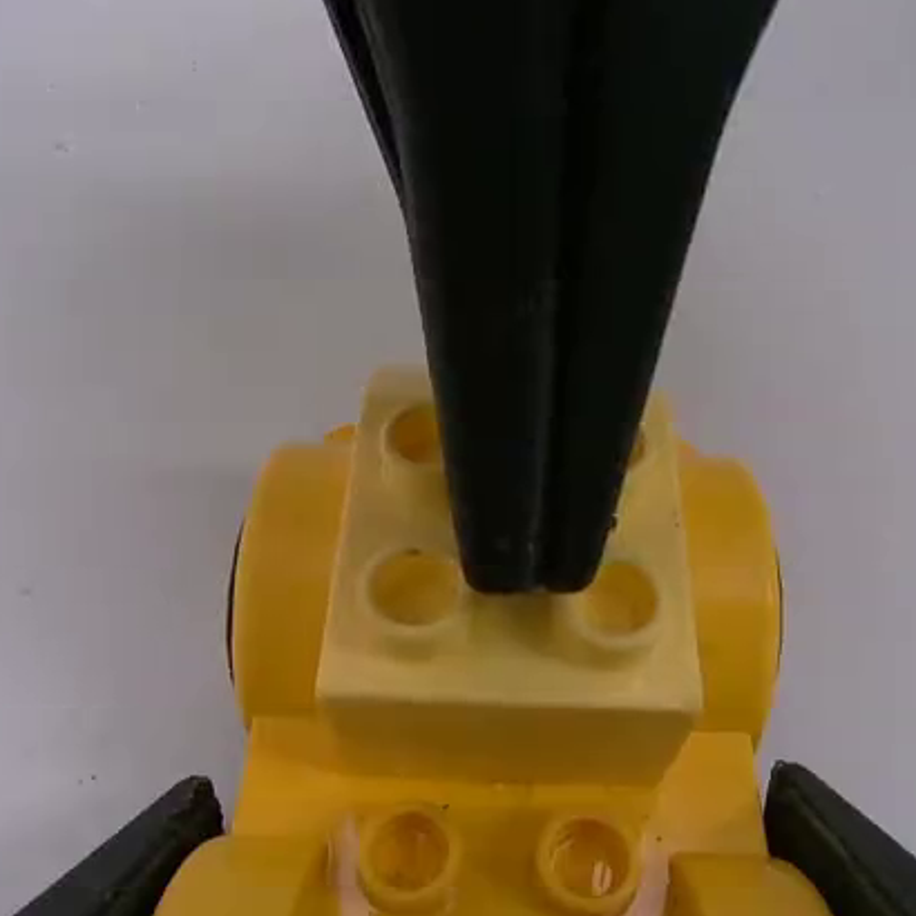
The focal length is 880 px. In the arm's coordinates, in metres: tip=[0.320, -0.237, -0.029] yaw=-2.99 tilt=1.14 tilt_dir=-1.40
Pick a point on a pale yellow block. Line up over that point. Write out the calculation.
Pale yellow block: pixel (510, 727)
Spot straight below the gripper: (490, 818)
Gap right in the picture ≈ 0.003 m
Gap up in the picture ≈ 0.001 m
Picture right, in the arm's axes = (cos(yaw), sin(yaw)) = (cos(-2.99), sin(-2.99)) = (-0.989, -0.151)
Picture up, in the arm's axes = (-sin(yaw), cos(yaw)) = (0.151, -0.989)
Move = gap right × picture right + gap up × picture up = 0.003 × (-0.989, -0.151) + 0.001 × (0.151, -0.989) = (-0.003, -0.001) m
Goal = tip + move = (0.320, -0.237) + (-0.003, -0.001) = (0.317, -0.238) m
Length of the move = √((-0.003)² + (-0.001)²) = 0.003 m
Lined up before the move (within 0.02 m)? 0.003 < 0.02, so yes
